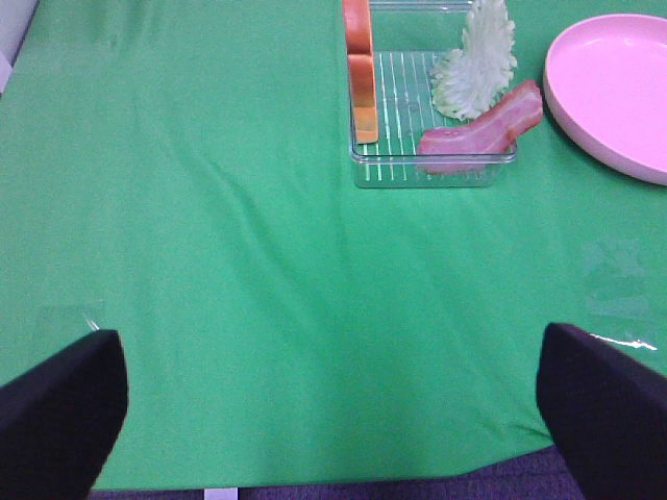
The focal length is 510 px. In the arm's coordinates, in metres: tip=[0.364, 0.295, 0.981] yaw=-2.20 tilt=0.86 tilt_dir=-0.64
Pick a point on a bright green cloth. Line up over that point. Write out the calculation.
Bright green cloth: at (323, 328)
Going straight down, the gripper lands at: (318, 456)
Error right in the picture ≈ 0.003 m
Error up in the picture ≈ 0.086 m
Picture right, in the arm's axes = (cos(yaw), sin(yaw)) = (cos(-2.20), sin(-2.20)) = (-0.589, -0.808)
Picture up, in the arm's axes = (-sin(yaw), cos(yaw)) = (0.808, -0.589)
Move = error right × picture right + error up × picture up = 0.003 × (-0.589, -0.808) + 0.086 × (0.808, -0.589) = (0.068, -0.053) m
Target = tip + move = (0.364, 0.295) + (0.068, -0.053) = (0.432, 0.242) m
Distance to move = √(0.068² + (-0.053)²) = 0.086 m
Lined up to begin with (within 0.02 m)? 0.086 ≥ 0.02, so no
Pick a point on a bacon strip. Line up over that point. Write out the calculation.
Bacon strip: at (490, 134)
Going straight down, the gripper lands at: (318, 456)
Error right in the picture ≈ 0.143 m
Error up in the picture ≈ 0.250 m
Picture right, in the arm's axes = (cos(yaw), sin(yaw)) = (cos(-2.20), sin(-2.20)) = (-0.589, -0.808)
Picture up, in the arm's axes = (-sin(yaw), cos(yaw)) = (0.808, -0.589)
Move = error right × picture right + error up × picture up = 0.143 × (-0.589, -0.808) + 0.250 × (0.808, -0.589) = (0.118, -0.263) m
Target = tip + move = (0.364, 0.295) + (0.118, -0.263) = (0.482, 0.032) m
Distance to move = √(0.118² + (-0.263)²) = 0.288 m
Lined up to begin with (within 0.02 m)? 0.288 ≥ 0.02, so no
